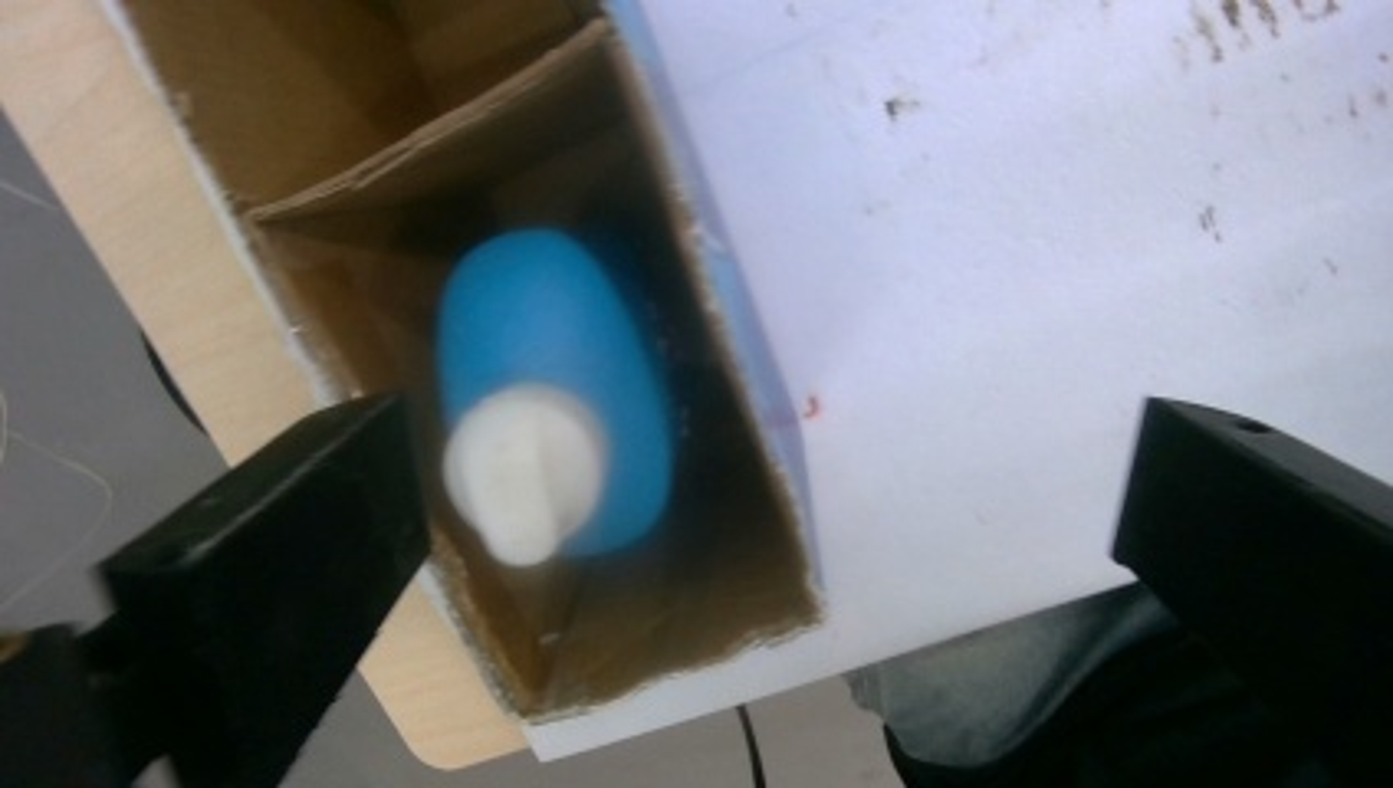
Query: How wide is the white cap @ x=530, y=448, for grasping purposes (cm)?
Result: About 3.2cm
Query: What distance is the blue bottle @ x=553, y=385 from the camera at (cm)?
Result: About 15.9cm
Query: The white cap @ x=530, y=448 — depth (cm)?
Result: About 13.8cm
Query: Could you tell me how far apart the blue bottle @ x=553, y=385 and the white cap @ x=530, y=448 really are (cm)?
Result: About 2.4cm
